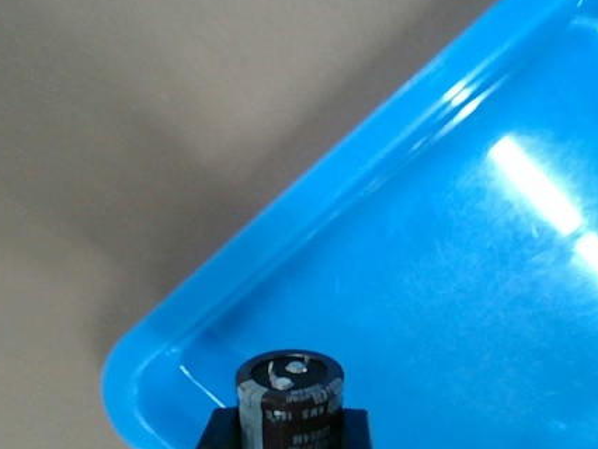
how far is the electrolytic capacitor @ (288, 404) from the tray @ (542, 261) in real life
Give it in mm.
133mm
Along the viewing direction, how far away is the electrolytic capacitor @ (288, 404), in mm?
134mm
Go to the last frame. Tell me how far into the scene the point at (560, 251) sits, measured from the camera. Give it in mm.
213mm
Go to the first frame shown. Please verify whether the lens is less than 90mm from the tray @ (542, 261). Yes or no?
no
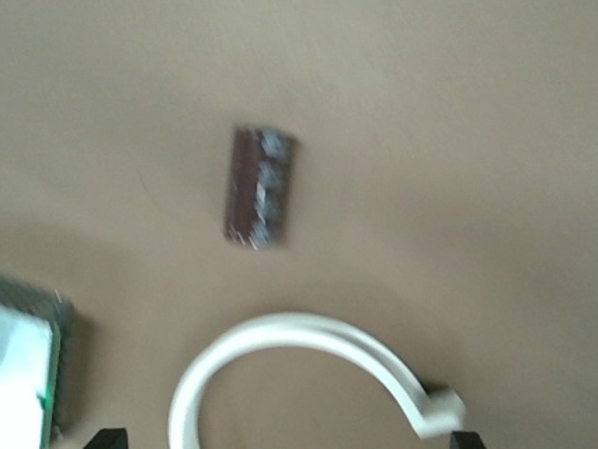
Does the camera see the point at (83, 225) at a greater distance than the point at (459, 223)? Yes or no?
yes
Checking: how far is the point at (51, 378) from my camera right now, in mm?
334mm
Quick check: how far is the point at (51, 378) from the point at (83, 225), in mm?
96mm
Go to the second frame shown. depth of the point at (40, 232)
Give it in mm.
356mm
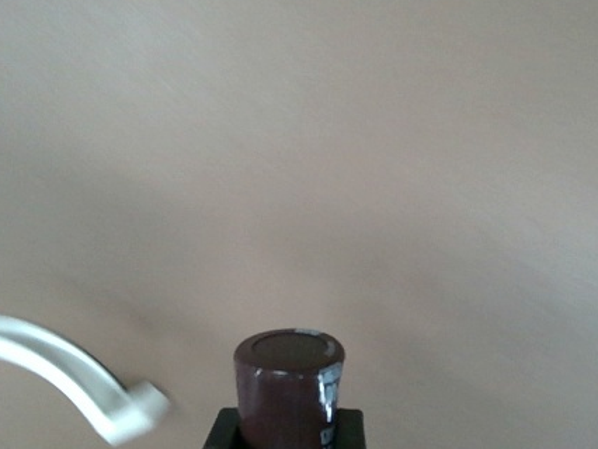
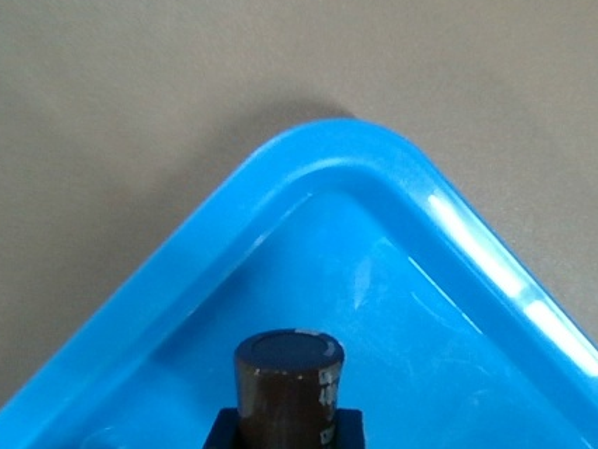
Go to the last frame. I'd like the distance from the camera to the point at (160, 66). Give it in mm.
181mm
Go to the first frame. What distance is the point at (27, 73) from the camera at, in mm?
210mm
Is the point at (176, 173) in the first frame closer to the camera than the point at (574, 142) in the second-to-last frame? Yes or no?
yes
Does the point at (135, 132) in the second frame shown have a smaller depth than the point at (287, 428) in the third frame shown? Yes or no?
no
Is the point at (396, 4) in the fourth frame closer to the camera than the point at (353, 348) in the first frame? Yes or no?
yes
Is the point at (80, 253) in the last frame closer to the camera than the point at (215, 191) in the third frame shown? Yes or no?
yes
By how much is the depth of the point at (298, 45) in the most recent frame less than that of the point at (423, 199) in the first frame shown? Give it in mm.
29mm
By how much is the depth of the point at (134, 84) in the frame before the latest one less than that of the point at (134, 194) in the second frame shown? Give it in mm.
76mm
